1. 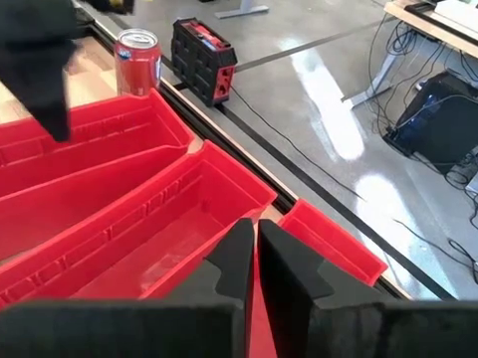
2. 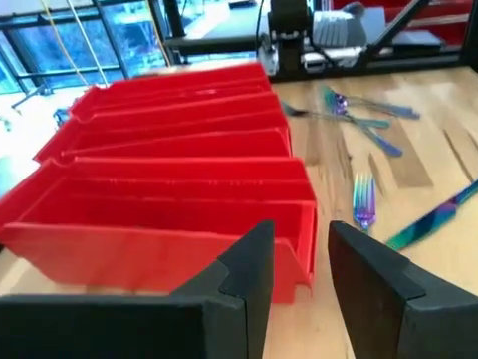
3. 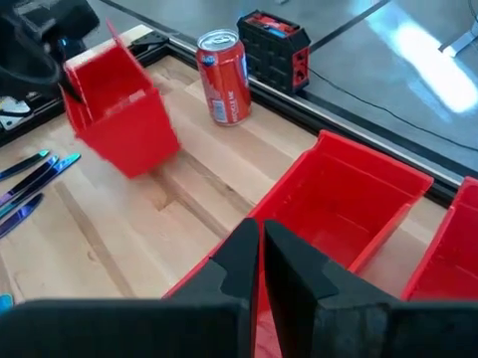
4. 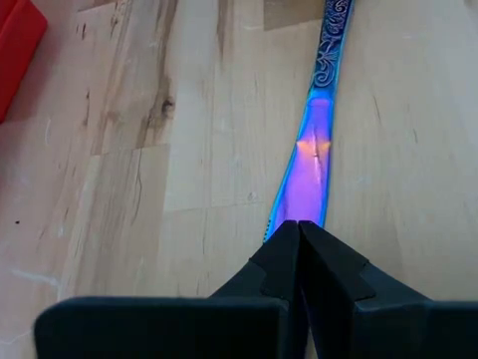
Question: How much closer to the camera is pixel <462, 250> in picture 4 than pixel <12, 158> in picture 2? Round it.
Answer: 10 ft

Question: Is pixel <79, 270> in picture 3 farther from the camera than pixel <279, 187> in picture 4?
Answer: yes

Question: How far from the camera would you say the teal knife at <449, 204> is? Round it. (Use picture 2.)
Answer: 1 ft

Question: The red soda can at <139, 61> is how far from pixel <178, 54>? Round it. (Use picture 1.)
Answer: 6 ft

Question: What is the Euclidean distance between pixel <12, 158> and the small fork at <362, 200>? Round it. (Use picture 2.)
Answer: 11 ft

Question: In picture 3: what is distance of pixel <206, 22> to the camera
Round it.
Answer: 10 ft

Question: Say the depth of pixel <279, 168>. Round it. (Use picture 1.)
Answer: 6 ft

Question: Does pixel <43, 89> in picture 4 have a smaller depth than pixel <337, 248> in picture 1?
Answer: yes

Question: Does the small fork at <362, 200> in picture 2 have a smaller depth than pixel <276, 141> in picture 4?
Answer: no

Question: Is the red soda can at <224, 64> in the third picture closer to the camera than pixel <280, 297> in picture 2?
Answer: no

